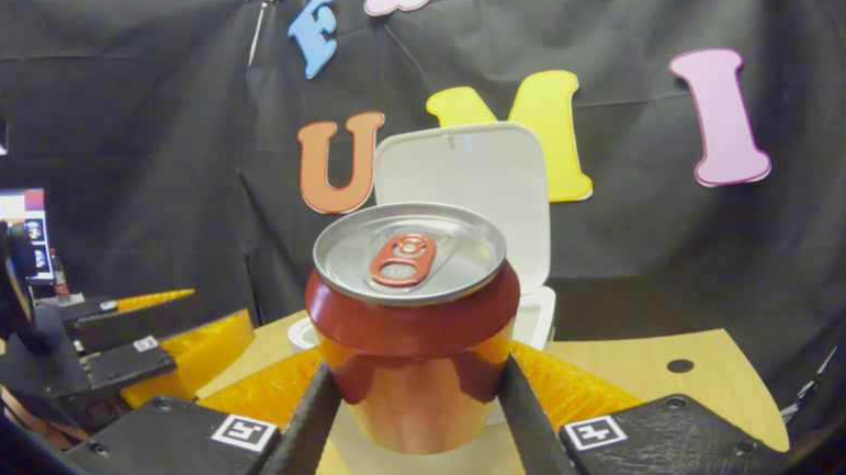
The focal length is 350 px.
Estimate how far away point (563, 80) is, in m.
0.639
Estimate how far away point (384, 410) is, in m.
0.094
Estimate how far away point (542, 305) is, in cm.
28.6
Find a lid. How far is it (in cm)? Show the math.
Position in the image: (406, 252)
Edge pixels: (314, 253), (505, 253)
Apparent size = 505 - 314 = 191 px
Real size ≈ 5.3 cm
Depth = focal length · real size / apparent size = 350 · 5.3 / 191 = 9.7 cm
